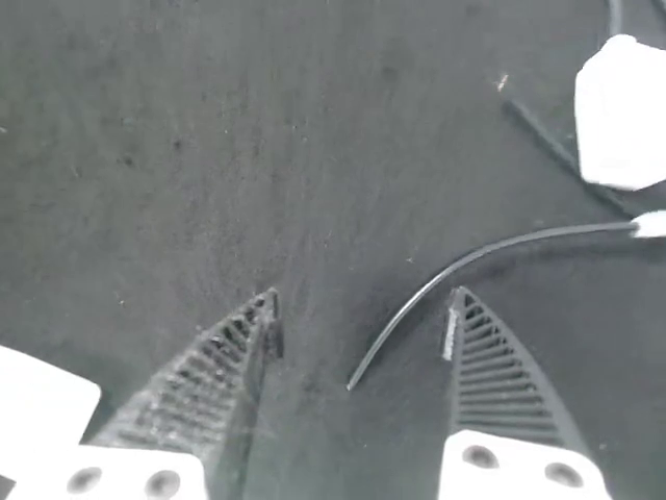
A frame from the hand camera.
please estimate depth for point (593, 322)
It's about 172 millimetres away.
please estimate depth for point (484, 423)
It's about 87 millimetres away.
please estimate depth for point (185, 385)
It's about 93 millimetres away.
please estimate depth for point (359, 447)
It's about 160 millimetres away.
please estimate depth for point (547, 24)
It's about 201 millimetres away.
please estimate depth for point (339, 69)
It's about 192 millimetres away.
